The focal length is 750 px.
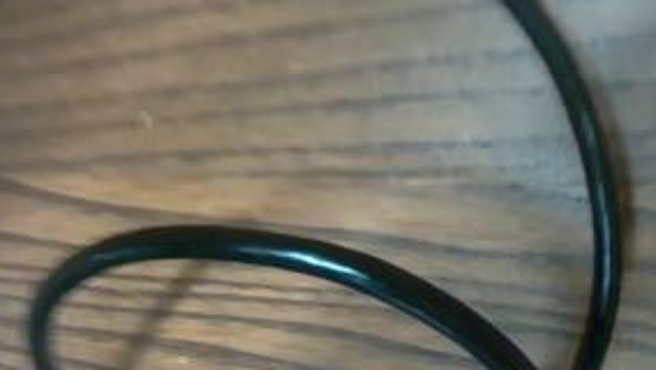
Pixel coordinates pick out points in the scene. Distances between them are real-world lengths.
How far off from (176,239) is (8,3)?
7.0cm

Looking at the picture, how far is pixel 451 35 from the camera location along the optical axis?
0.476ft

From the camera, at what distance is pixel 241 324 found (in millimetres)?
171

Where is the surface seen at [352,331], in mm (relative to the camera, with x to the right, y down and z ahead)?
(5, 32, 159)

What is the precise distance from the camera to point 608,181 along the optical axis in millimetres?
133

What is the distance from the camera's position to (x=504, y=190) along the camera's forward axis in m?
0.143

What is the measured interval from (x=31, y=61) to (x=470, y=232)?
0.113 m

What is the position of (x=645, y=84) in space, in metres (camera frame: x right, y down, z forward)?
(0.057, -0.018, 0.130)

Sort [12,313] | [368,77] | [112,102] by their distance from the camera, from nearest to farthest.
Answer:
1. [368,77]
2. [112,102]
3. [12,313]

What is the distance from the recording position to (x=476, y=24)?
0.143m

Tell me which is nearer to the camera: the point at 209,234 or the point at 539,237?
the point at 539,237

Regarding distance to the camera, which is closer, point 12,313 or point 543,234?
point 543,234

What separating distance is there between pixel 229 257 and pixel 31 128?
0.205 feet

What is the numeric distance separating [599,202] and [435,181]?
32 millimetres

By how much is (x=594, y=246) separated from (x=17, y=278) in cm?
14.4

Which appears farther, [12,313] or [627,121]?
[12,313]

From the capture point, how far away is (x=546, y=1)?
0.449 ft

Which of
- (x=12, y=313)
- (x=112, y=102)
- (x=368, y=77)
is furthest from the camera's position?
(x=12, y=313)

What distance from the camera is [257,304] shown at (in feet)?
0.555

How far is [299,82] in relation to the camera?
0.160 meters

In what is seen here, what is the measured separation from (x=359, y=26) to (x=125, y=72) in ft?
0.189

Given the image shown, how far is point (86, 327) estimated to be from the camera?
191 millimetres

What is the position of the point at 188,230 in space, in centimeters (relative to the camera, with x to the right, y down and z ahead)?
(-3.1, 1.1, 17.4)
